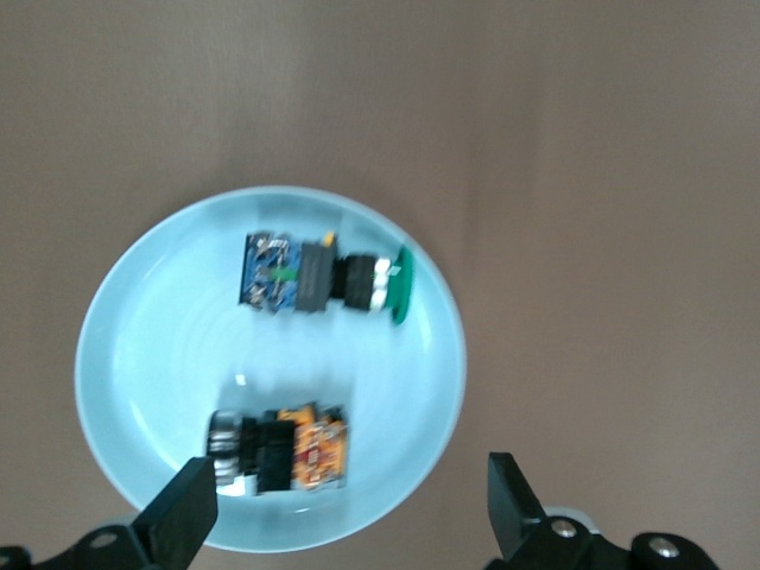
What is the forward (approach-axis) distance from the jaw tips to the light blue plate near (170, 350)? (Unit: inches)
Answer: That'd be 2.7 inches.
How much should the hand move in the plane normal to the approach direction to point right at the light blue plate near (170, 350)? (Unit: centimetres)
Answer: Move the gripper 9.7 centimetres left and 2.6 centimetres up.
